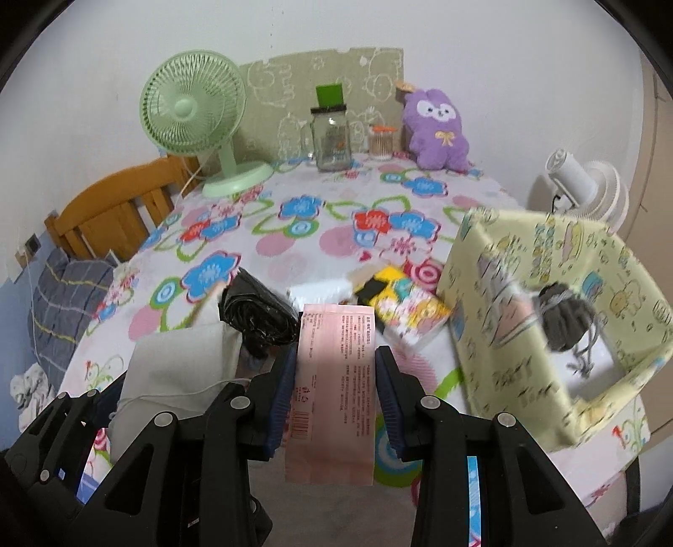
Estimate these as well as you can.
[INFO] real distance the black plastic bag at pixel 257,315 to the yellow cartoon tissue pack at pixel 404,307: 12.4cm
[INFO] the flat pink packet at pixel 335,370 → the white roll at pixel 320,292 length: 12.1cm
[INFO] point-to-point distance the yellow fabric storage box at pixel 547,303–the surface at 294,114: 62.5cm
